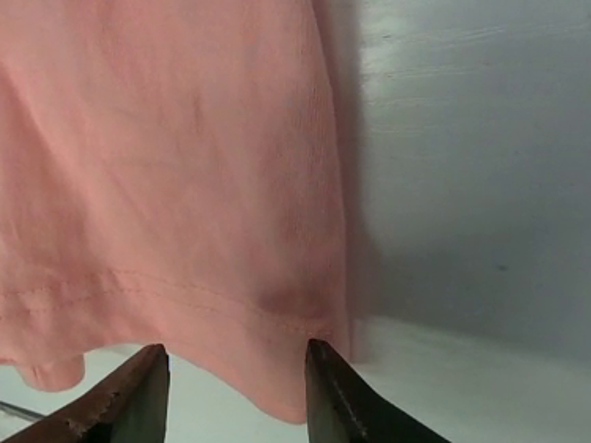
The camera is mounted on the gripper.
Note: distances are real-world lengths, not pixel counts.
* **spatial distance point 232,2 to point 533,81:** 2 inches
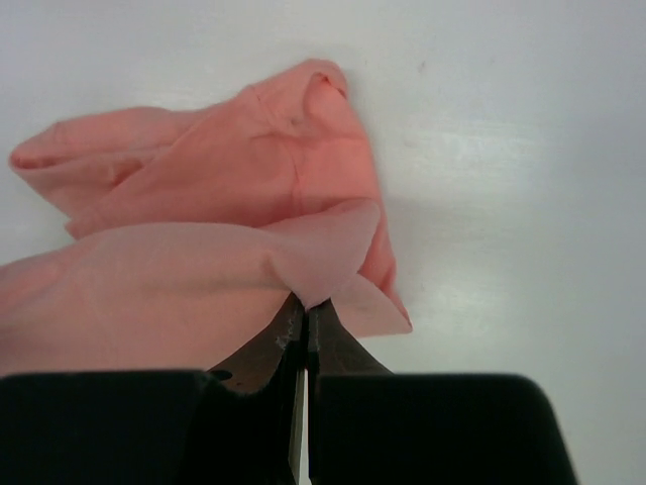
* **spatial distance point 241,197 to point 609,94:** 10 inches
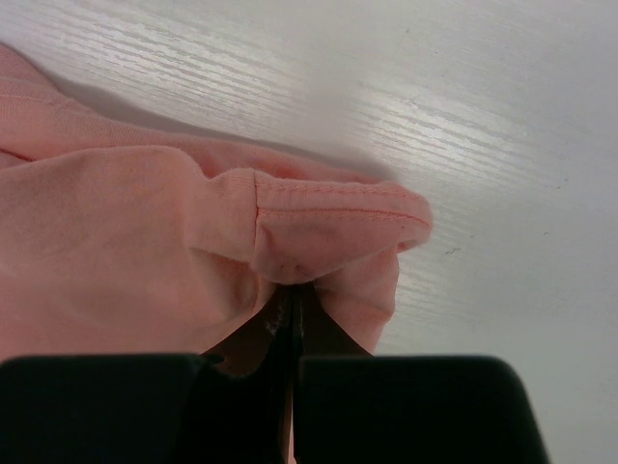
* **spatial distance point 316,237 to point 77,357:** 4 inches
